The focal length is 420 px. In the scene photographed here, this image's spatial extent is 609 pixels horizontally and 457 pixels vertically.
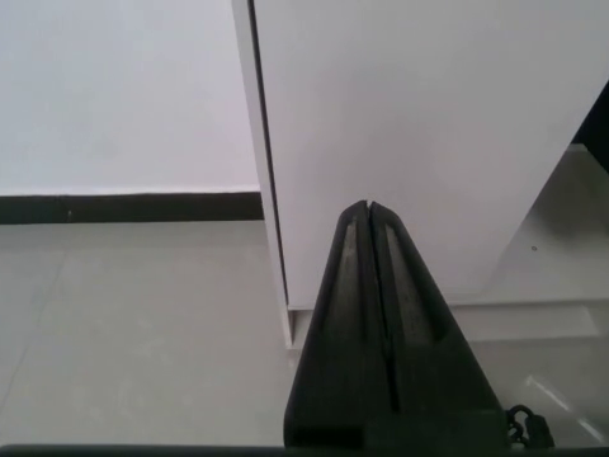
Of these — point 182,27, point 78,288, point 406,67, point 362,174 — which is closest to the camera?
point 406,67

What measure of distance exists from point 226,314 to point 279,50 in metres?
0.44

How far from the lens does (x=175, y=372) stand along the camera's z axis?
55.5 centimetres

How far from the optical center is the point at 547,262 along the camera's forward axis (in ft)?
1.61

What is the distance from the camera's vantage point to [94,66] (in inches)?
19.61

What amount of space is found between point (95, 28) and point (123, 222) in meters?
0.30

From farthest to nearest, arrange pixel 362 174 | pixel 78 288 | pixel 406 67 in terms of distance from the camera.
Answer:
1. pixel 78 288
2. pixel 362 174
3. pixel 406 67

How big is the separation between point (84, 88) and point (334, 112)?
0.40 metres

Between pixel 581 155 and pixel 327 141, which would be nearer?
pixel 327 141

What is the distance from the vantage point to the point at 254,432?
50.9 centimetres

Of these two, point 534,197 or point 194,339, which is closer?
point 534,197

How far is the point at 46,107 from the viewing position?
0.54m

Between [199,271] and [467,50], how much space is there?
500 mm

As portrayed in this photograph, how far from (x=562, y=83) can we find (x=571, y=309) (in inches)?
17.85

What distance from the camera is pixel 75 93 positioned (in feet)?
1.72

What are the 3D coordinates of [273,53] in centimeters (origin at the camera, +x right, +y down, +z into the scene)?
(-1.7, -9.5, 22.7)

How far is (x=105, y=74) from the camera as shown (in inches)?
19.89

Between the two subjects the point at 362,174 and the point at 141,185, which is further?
the point at 141,185

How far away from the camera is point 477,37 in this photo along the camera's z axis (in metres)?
0.22

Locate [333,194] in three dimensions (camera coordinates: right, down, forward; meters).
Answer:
(0.022, -0.026, 0.315)

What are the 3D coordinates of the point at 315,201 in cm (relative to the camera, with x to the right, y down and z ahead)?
(0.9, -2.1, 32.0)

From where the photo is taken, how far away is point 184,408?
529 millimetres

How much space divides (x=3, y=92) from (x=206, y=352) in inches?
16.00
